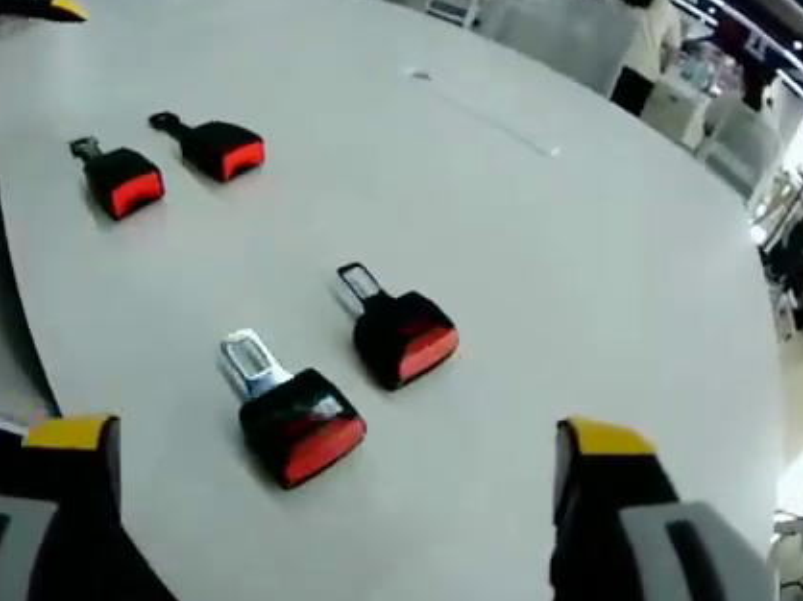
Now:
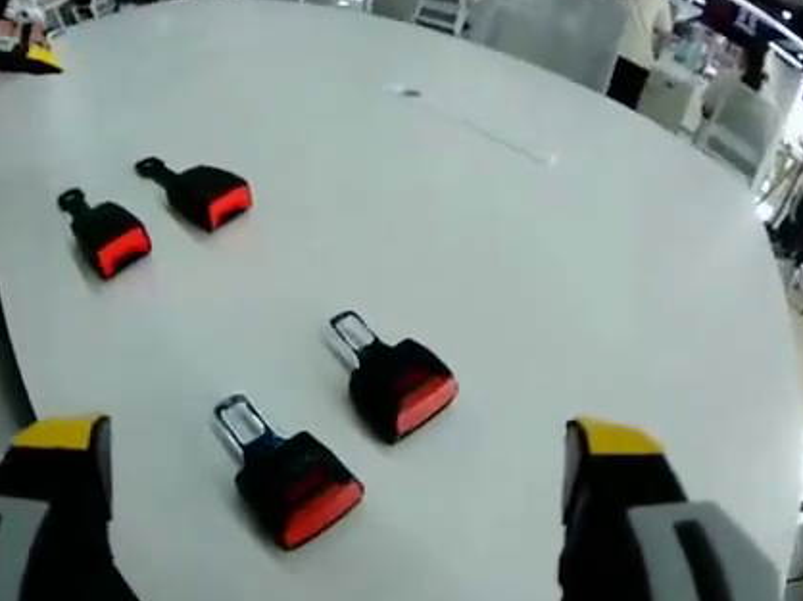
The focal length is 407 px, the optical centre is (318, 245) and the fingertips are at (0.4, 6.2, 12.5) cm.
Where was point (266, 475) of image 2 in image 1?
[269, 411]
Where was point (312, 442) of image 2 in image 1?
[317, 379]
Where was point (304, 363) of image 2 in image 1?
[309, 310]
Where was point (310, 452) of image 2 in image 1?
[315, 389]
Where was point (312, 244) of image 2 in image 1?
[321, 202]
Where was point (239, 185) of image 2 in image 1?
[253, 140]
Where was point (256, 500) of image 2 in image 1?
[258, 437]
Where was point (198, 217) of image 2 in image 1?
[212, 169]
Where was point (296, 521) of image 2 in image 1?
[298, 456]
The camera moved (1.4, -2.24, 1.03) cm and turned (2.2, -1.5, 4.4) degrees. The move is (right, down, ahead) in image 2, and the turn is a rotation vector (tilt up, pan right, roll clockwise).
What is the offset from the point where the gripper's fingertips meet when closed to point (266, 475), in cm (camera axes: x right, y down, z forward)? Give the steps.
Match in image 1: (269, 411)
Lens distortion: too large to triangulate
Depth ≈ 17.0 cm
Right of the camera ≈ -2.5 cm
Down from the camera ≈ 10.9 cm
Offset = (right, down, depth) − fingertips = (-2.5, 10.9, 17.0) − (0.4, 6.2, 12.5) = (-2.9, 4.7, 4.5) cm
Between the fingers? no
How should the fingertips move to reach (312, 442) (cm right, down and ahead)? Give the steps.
Match in image 1: (317, 379)
Lens distortion: too large to triangulate
Depth ≈ 18.3 cm
Right of the camera ≈ -0.3 cm
Down from the camera ≈ 9.6 cm
Offset = (right, down, depth) − fingertips = (-0.3, 9.6, 18.3) − (0.4, 6.2, 12.5) = (-0.7, 3.4, 5.8) cm
Between the fingers? no
